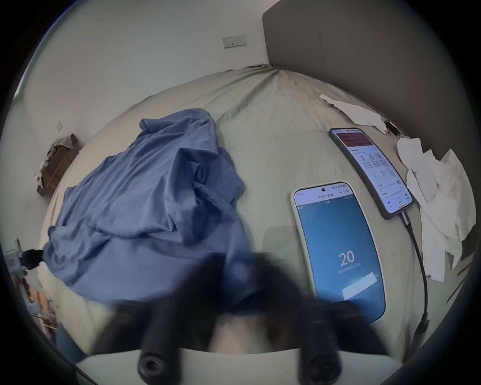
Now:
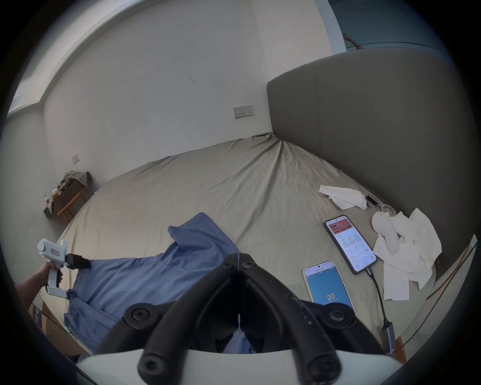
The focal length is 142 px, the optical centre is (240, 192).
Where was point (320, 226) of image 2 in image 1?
[322, 134]
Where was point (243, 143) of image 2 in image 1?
[232, 72]
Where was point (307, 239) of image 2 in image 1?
[301, 147]
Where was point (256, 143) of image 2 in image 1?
[247, 70]
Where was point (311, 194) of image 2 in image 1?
[308, 103]
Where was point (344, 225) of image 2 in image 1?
[361, 139]
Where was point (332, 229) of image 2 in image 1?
[343, 140]
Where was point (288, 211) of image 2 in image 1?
[274, 114]
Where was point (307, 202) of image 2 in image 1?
[302, 108]
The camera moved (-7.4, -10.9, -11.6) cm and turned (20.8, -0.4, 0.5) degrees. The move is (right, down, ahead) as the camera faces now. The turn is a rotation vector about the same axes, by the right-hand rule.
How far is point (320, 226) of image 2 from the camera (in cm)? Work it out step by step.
Match in image 1: (322, 134)
Lens distortion: too large to triangulate
Depth by eye ≈ 32.8 cm
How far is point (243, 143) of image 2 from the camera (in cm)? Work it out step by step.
Match in image 1: (232, 72)
Lens distortion: too large to triangulate
Depth by eye ≈ 111.1 cm
